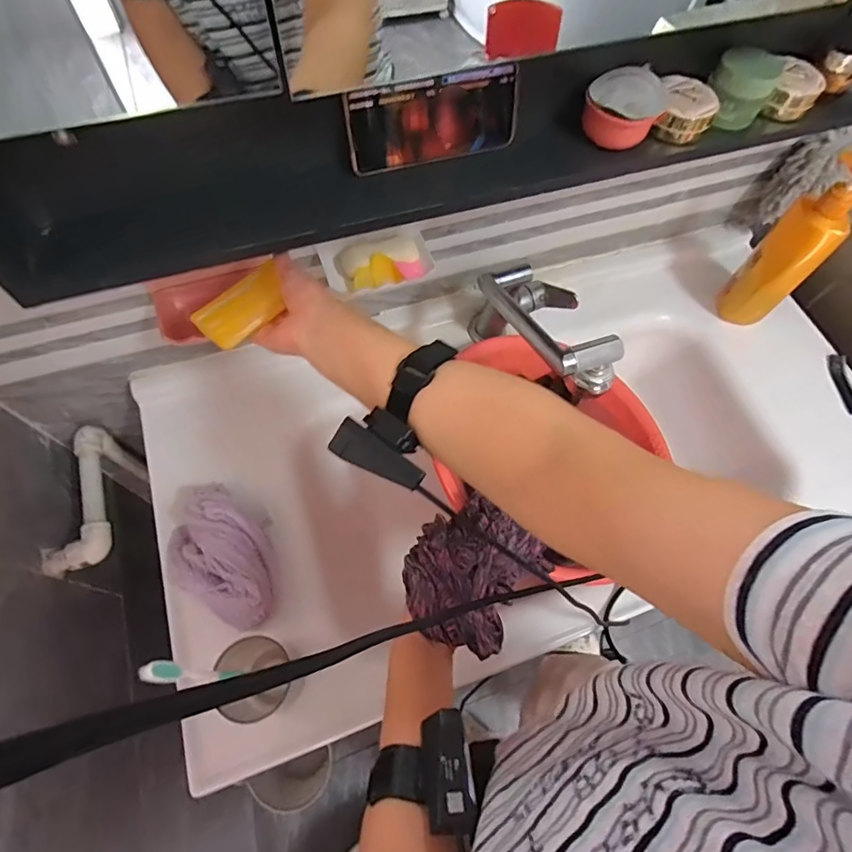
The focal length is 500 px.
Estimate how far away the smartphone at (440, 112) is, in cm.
47.7
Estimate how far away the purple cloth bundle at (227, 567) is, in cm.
59.0
